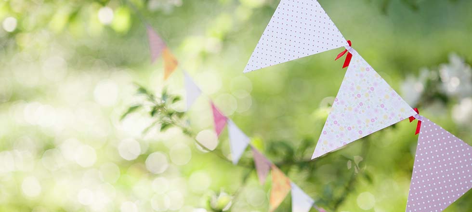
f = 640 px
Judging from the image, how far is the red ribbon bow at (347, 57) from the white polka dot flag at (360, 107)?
11.5 cm.
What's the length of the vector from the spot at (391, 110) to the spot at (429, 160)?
10.8 cm.
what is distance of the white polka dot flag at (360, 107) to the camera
107.8 cm.
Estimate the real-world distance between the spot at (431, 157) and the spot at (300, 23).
32.1 cm.
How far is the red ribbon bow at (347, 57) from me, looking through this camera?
114.9 cm.
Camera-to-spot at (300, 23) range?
112.3 cm.
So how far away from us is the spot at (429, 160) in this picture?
108.5 cm.
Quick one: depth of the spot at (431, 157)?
108.5 cm.
